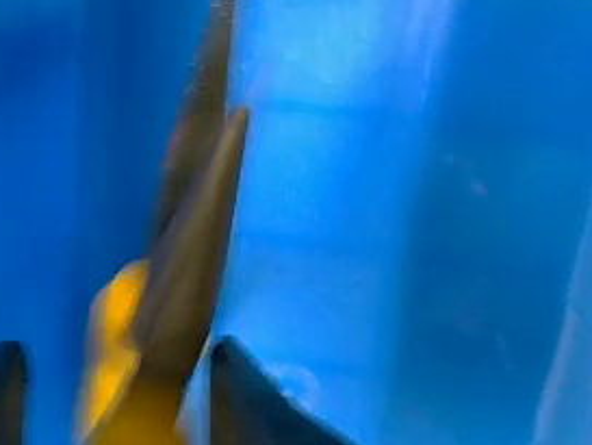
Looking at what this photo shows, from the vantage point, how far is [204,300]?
0.15 metres

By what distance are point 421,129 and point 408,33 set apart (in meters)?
0.02

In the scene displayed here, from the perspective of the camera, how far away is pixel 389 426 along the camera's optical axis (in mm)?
235

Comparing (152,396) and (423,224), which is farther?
(423,224)

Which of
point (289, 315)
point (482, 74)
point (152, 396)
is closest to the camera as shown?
point (152, 396)

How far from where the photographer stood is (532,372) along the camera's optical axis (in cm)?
22.7

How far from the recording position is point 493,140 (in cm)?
21.1

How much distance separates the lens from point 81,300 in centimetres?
22.6

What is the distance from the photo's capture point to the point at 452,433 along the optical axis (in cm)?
23.4

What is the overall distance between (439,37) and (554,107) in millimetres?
30

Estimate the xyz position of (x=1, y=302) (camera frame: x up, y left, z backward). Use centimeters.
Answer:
(-1.7, 6.4, -17.9)

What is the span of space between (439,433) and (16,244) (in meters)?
0.12

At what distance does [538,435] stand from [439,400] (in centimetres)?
2.6

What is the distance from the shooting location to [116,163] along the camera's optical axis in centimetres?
21.4

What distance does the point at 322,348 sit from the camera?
0.23 meters

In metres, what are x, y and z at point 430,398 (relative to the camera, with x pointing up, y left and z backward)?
(-0.046, -0.034, -0.232)

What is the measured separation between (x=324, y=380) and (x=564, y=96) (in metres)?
0.09

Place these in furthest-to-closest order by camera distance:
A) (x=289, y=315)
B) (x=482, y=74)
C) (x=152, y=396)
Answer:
(x=289, y=315) > (x=482, y=74) > (x=152, y=396)

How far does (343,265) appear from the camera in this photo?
222 mm

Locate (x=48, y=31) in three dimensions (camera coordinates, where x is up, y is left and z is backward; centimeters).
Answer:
(4.2, 5.4, -18.4)

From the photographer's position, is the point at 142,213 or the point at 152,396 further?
the point at 142,213

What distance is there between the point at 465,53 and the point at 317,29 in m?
0.03
